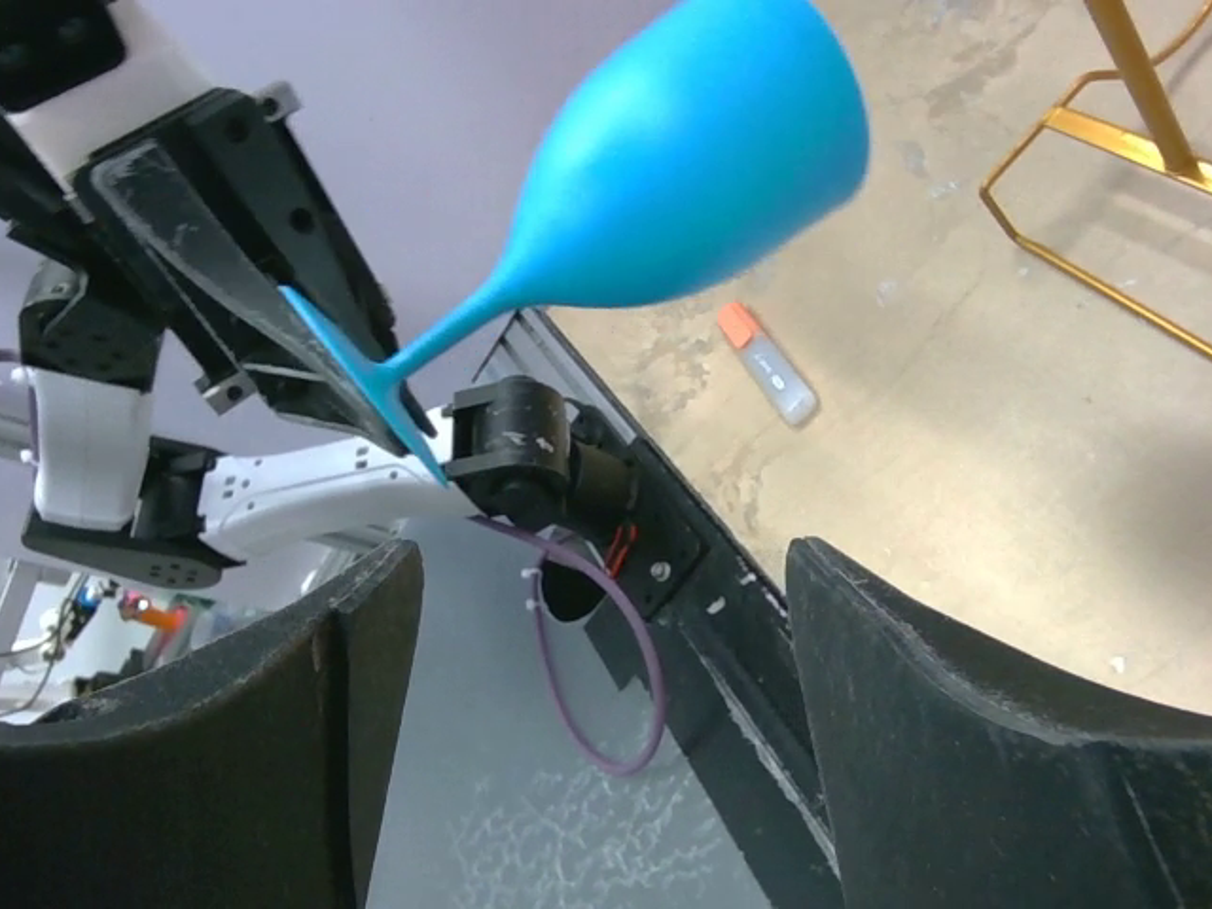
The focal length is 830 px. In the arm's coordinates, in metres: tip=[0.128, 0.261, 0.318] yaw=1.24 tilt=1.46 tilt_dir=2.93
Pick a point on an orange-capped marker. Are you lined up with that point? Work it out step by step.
Orange-capped marker: at (788, 392)
Where the gripper would land if it went straight down: (1161, 751)
Offset right in the picture ≈ -0.141 m
Offset up in the picture ≈ 0.238 m
Picture right, in the arm's axes = (cos(yaw), sin(yaw)) = (cos(1.24), sin(1.24)) = (0.325, 0.946)
Picture up, in the arm's axes = (-sin(yaw), cos(yaw)) = (-0.946, 0.325)
Move = offset right × picture right + offset up × picture up = -0.141 × (0.325, 0.946) + 0.238 × (-0.946, 0.325) = (-0.271, -0.056) m
Goal = tip + move = (0.128, 0.261) + (-0.271, -0.056) = (-0.143, 0.205) m
Length of the move = √((-0.271)² + (-0.056)²) = 0.277 m
Lined up (within 0.02 m)? 0.277 ≥ 0.02, so no
